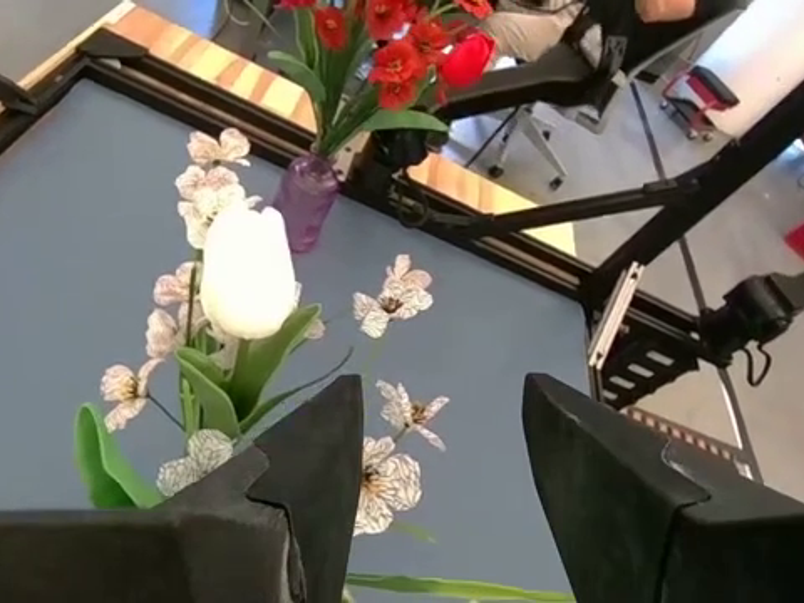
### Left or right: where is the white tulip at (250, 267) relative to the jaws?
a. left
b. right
a. left

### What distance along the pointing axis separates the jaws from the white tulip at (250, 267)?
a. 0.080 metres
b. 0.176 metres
a. 0.080 metres

